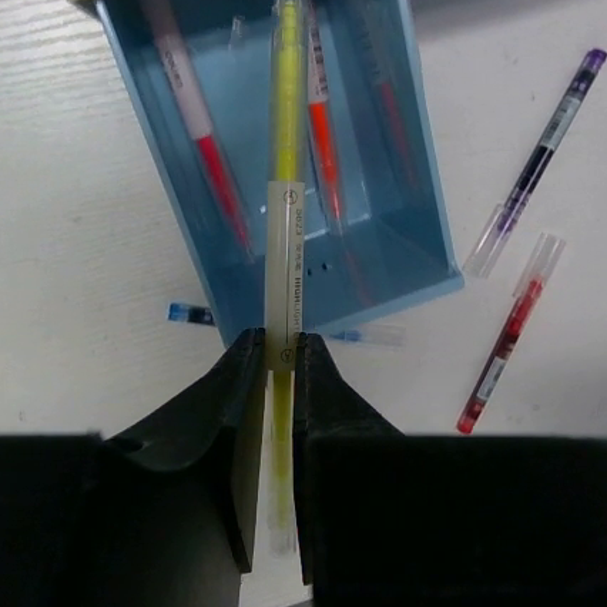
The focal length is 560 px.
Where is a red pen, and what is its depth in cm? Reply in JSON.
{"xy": [549, 248], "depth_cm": 34.5}
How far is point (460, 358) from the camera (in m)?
0.36
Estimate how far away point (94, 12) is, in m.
0.13
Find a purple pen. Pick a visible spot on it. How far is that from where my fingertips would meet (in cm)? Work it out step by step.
Where the fingertips would meet: at (282, 346), depth ≈ 14.9 cm
Purple pen: at (505, 217), depth ≈ 33.1 cm
Forward = object depth − fingertip depth = 33.1 − 14.9 = 18.2 cm
Right of the fingertips ≈ 12.5 cm
Down from the fingertips ≈ -5.6 cm
Straight-line distance = √(forward² + right² + down²) = √(18.2² + 12.5² + (-5.6)²) = 22.8 cm
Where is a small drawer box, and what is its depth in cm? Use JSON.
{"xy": [391, 262], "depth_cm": 18.8}
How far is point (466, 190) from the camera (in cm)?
32.4
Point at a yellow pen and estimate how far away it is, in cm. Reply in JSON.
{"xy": [289, 36], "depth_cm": 13.4}
